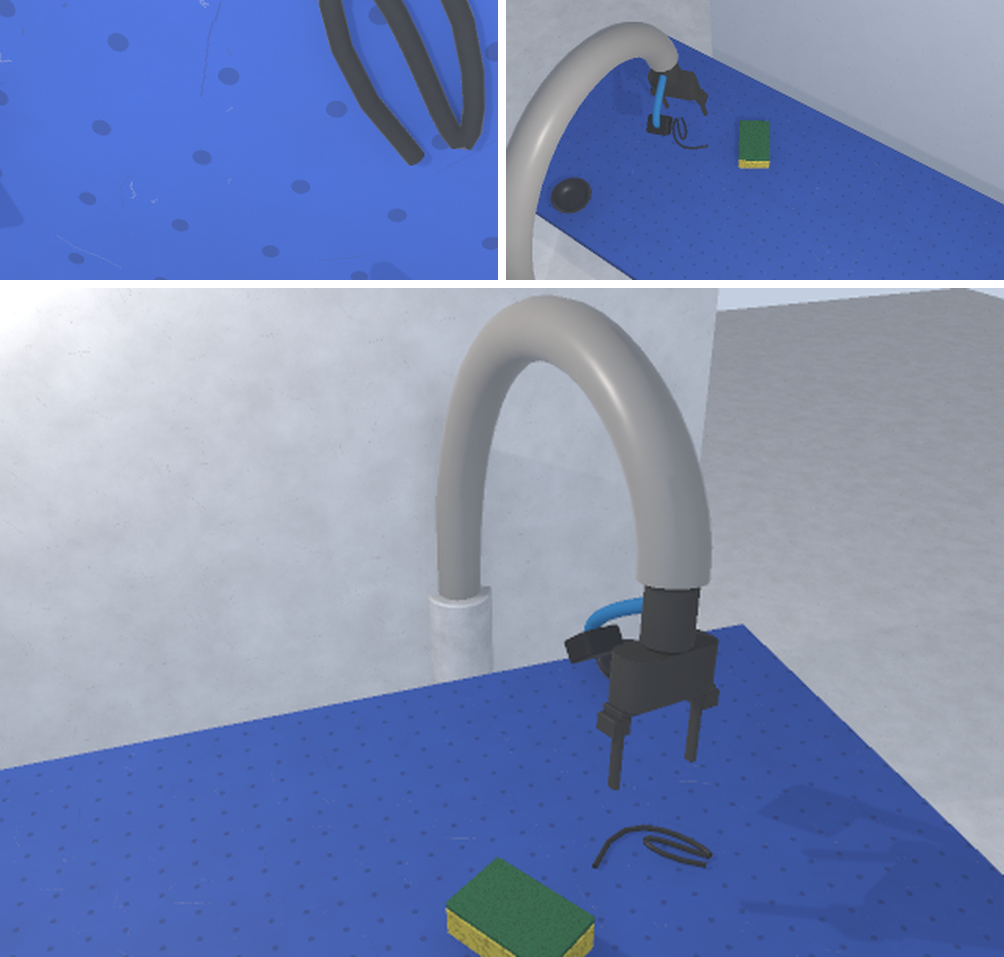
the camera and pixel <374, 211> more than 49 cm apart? No.
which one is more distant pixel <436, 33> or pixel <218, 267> pixel <218, 267>
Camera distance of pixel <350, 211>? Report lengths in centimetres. 23.0
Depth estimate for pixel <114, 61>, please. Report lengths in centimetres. 20.6
